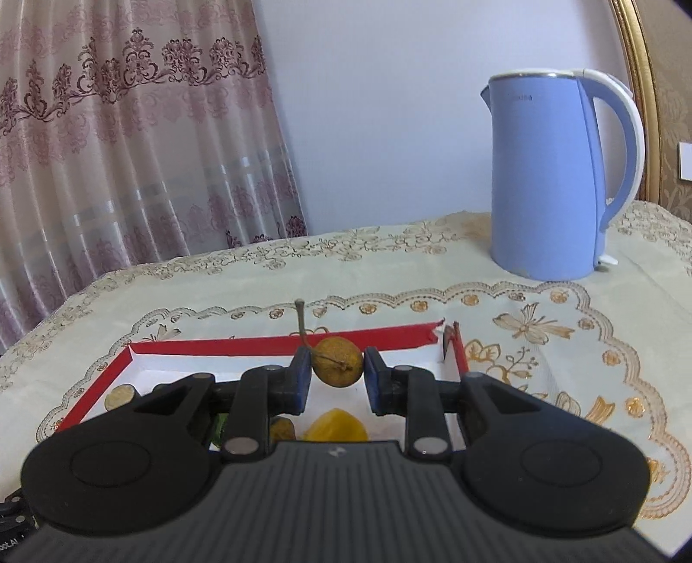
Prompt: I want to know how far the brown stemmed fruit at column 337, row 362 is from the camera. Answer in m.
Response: About 0.128 meters from the camera.

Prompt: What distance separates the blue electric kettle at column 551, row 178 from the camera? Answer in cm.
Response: I'd say 27.3 centimeters.

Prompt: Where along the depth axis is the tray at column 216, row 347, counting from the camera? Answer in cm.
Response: I'd say 27.2 centimeters.

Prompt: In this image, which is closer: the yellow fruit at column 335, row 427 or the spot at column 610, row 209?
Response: The closer one is the yellow fruit at column 335, row 427.

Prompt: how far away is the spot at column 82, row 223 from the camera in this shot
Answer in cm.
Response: The camera is 76.3 centimeters from the spot at column 82, row 223.

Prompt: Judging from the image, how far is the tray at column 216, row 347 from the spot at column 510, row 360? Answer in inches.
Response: I'd say 9.9 inches.

